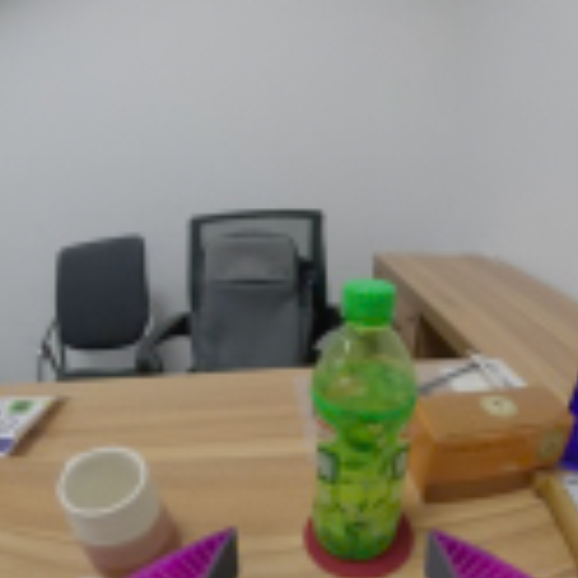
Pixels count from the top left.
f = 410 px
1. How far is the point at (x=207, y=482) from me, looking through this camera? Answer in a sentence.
It's about 0.346 meters away.
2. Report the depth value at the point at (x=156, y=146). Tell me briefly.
About 1.505 meters from the camera.
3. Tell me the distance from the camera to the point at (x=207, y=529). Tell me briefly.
0.290 meters.
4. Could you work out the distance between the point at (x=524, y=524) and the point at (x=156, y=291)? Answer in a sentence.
My estimate is 1.596 meters.
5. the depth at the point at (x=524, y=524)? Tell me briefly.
About 0.261 meters.
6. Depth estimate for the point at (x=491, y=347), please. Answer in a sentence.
That's 0.612 meters.
